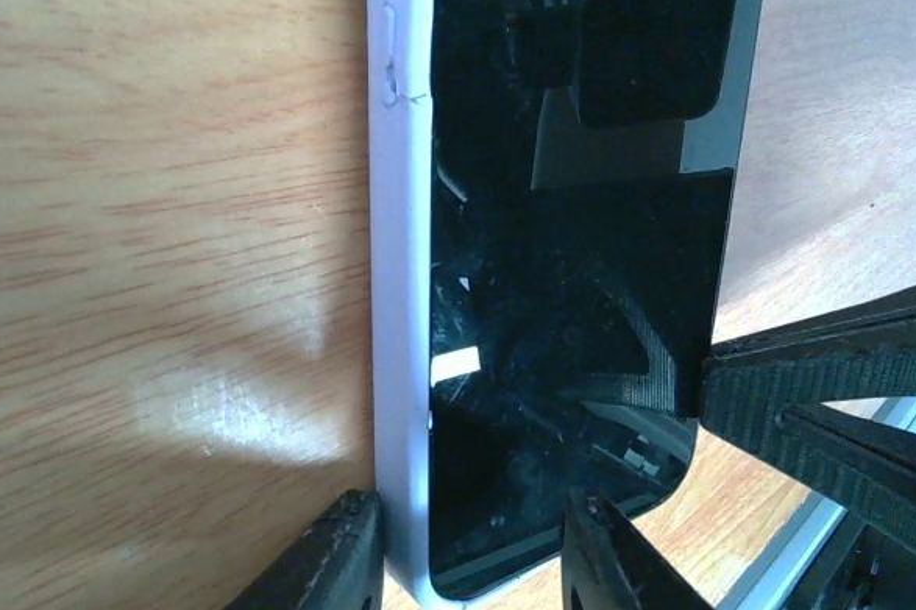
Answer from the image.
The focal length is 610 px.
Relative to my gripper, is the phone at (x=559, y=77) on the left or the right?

Right

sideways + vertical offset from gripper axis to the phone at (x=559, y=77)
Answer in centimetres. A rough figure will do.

1 centimetre to the right, 6 centimetres up

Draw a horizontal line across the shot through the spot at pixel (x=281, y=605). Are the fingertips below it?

No

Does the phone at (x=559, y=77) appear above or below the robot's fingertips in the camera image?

Above

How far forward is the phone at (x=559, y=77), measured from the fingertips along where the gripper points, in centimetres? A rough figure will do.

2 centimetres

